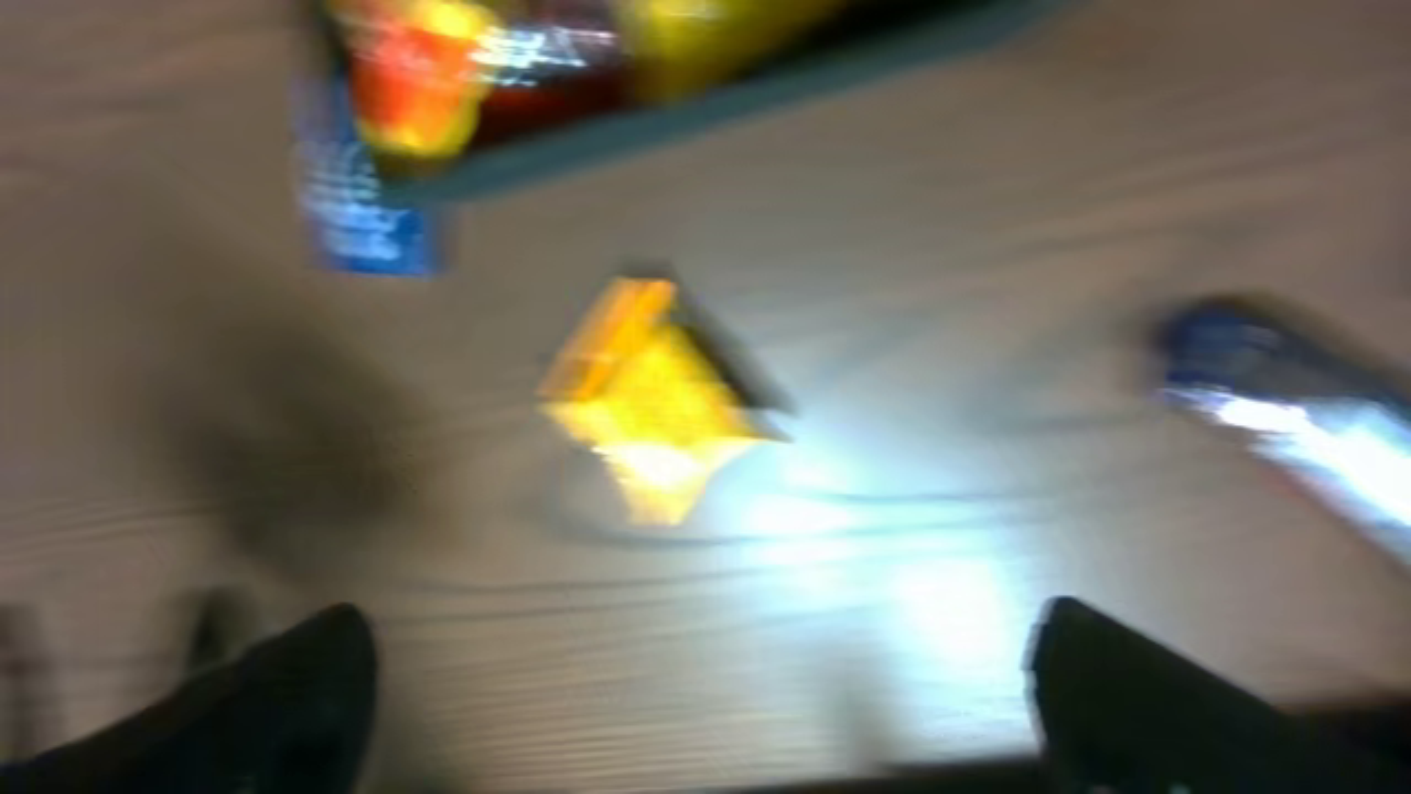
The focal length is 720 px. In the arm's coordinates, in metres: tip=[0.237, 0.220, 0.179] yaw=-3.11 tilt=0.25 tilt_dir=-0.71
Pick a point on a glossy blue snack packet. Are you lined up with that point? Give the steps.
Glossy blue snack packet: at (1266, 376)
Where the gripper would land: (795, 359)
Gap right in the picture ≈ 0.150 m
Gap up in the picture ≈ 0.006 m (as if seen from straight overhead; perspective puts the point's pixel below the landing spot)
Picture right, in the arm's axes = (cos(yaw), sin(yaw)) = (cos(-3.11), sin(-3.11)) = (-1.000, -0.032)
Picture up, in the arm's axes = (-sin(yaw), cos(yaw)) = (0.032, -1.000)
Move = gap right × picture right + gap up × picture up = 0.150 × (-1.000, -0.032) + 0.006 × (0.032, -1.000) = (-0.150, -0.011) m
Goal = tip + move = (0.237, 0.220) + (-0.150, -0.011) = (0.087, 0.209) m
Distance to move = √((-0.150)² + (-0.011)²) = 0.150 m
Lined up (within 0.02 m)? 0.150 ≥ 0.02, so no
